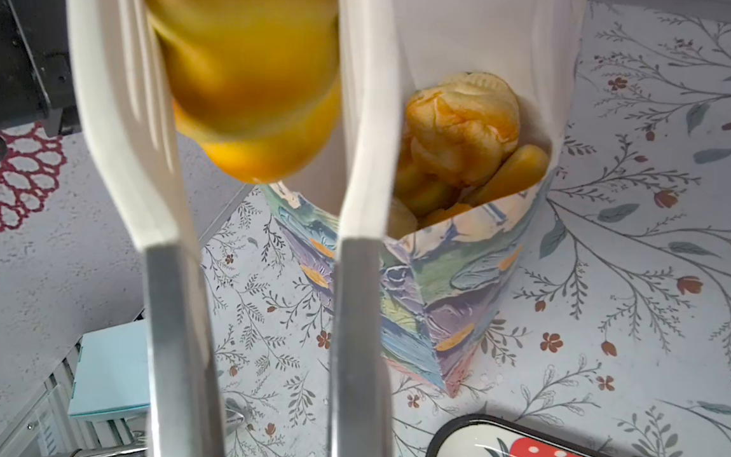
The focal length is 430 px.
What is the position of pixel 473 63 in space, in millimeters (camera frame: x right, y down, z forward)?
(75, -113, 355)

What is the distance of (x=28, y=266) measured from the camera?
0.466m

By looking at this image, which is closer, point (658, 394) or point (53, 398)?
point (658, 394)

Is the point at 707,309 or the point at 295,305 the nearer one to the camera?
the point at 707,309

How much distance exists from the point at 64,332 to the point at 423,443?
51.3 centimetres

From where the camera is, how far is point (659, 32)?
50.6cm

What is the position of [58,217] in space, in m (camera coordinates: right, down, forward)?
(-0.382, -0.016, 0.472)

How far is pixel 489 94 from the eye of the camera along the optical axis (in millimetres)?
348

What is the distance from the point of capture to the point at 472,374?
39.5cm

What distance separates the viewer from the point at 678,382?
0.356 m

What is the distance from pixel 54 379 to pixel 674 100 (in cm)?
79.9

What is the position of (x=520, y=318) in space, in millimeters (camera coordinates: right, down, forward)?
(132, 77, 407)

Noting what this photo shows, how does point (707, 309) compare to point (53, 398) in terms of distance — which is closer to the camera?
point (707, 309)

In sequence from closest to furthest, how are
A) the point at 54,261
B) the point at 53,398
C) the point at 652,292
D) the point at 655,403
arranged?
1. the point at 655,403
2. the point at 652,292
3. the point at 54,261
4. the point at 53,398

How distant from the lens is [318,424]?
0.410 metres

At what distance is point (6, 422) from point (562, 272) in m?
0.750

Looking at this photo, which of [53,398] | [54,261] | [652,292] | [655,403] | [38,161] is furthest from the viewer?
[53,398]

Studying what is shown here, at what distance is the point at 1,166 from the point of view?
406 millimetres

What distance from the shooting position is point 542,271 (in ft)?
1.390

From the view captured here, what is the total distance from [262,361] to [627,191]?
1.251ft

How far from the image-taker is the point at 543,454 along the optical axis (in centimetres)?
34.5

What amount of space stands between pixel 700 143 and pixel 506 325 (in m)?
0.217

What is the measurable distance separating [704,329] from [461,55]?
0.265 metres
